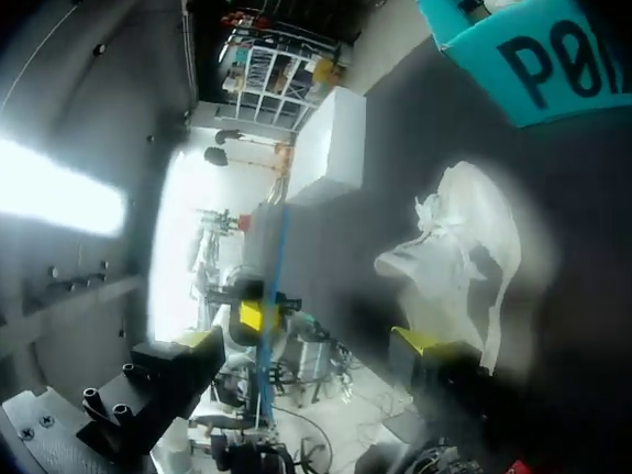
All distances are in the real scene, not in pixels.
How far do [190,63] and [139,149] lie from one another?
6.411 ft

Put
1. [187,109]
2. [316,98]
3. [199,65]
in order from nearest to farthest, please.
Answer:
[316,98] → [199,65] → [187,109]

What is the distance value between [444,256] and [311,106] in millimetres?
4276

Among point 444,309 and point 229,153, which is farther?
point 229,153

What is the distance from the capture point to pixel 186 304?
12.752 feet

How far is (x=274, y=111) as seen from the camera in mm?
4731

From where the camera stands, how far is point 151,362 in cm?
5.8

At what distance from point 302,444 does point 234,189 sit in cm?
465.1

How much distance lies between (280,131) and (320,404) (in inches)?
204.62

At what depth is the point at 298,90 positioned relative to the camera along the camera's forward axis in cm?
372.3

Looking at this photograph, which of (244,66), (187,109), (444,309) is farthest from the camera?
(187,109)

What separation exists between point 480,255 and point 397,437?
3.268 ft

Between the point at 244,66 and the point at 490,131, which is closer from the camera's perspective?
the point at 490,131

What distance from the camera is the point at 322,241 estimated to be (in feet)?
2.438

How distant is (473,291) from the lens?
176 mm

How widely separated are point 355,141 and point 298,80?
3734 millimetres

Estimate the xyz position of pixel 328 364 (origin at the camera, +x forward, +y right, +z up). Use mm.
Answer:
(1908, 118, -1170)

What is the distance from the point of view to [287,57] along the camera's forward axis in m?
2.882

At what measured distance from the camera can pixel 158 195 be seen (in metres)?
4.001

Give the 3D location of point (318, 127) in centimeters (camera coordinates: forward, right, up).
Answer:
(63.6, 0.8, 32.7)

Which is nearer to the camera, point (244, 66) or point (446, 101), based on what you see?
point (446, 101)

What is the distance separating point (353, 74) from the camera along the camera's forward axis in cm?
243.3

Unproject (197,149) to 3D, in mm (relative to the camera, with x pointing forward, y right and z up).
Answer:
(4365, -2580, 1960)
